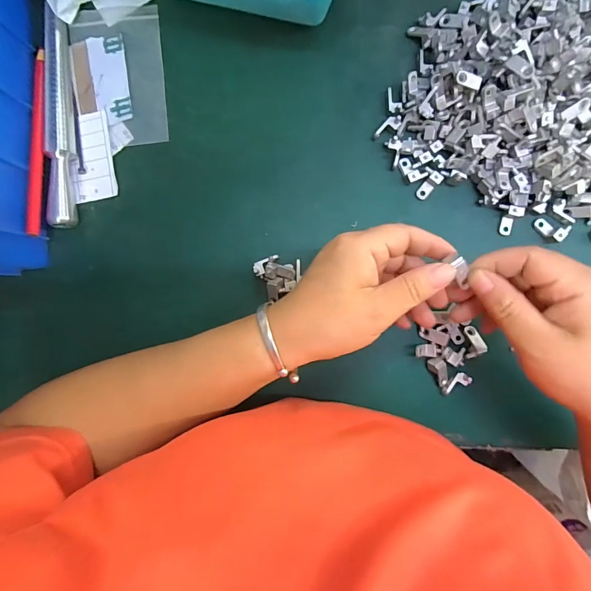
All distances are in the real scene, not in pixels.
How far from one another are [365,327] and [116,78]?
29.7cm

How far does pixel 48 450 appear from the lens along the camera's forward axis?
0.19 metres

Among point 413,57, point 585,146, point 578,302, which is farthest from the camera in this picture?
point 413,57

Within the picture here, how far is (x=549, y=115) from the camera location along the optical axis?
269 mm

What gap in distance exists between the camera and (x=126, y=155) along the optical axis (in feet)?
1.03

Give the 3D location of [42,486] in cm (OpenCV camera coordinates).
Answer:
(-12.3, 9.2, 18.2)

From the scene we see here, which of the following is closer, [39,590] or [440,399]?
[39,590]

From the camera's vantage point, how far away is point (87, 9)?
31.0cm

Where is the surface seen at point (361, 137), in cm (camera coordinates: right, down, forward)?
(5.6, -13.6, 30.6)

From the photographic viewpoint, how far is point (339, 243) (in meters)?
0.21

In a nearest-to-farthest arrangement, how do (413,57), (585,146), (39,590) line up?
(39,590), (585,146), (413,57)

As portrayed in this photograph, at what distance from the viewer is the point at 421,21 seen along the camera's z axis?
29.5 centimetres

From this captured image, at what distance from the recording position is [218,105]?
31.0 centimetres

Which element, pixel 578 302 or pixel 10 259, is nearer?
pixel 578 302

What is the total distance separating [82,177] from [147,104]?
8.5 centimetres

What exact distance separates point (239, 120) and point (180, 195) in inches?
3.26

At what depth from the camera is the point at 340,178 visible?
308 millimetres

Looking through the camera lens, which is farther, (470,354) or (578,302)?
(470,354)

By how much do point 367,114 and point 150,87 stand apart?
189 mm

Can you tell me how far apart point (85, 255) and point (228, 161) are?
150mm

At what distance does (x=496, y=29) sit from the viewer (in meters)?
0.28

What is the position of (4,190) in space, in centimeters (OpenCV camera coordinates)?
(-21.7, -7.9, 26.9)

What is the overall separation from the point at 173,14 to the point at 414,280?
1.018 ft
